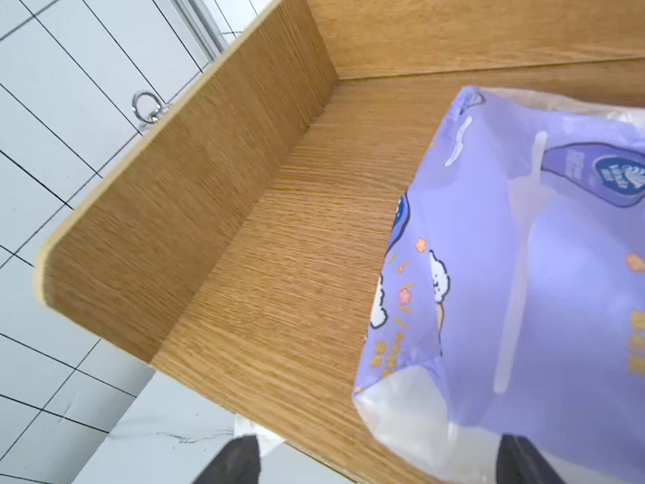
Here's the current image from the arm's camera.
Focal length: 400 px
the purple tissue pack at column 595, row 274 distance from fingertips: 7 centimeters.
